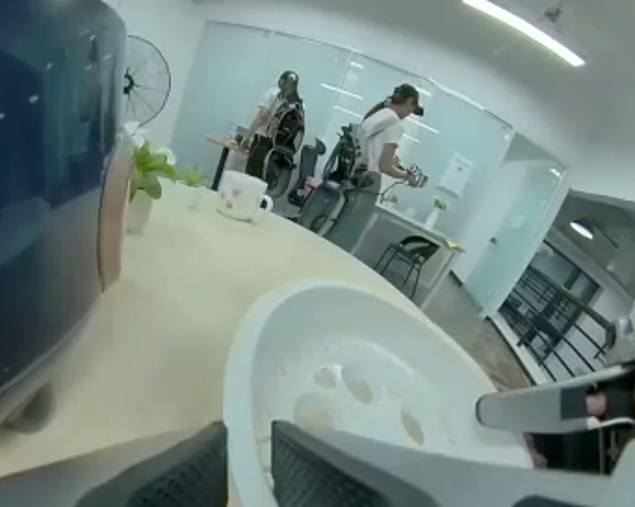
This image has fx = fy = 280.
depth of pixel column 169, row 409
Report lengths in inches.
6.1 inches

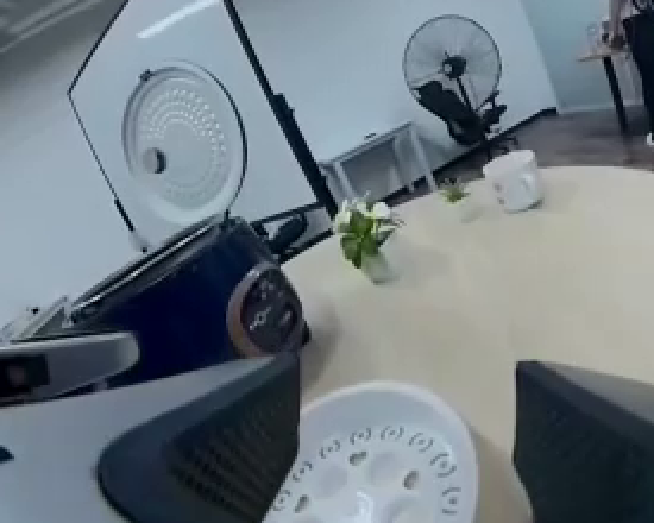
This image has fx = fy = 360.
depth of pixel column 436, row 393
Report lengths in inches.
13.6 inches

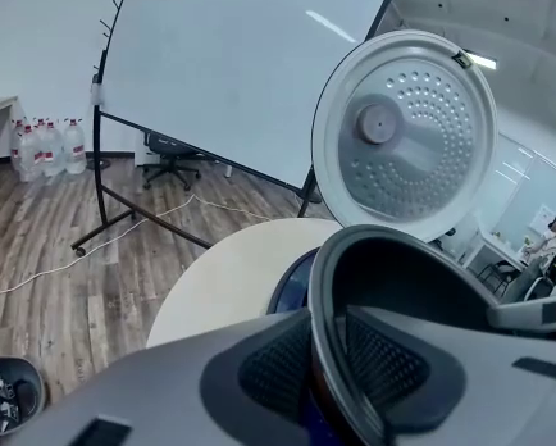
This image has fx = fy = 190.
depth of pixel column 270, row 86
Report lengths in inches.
21.0 inches

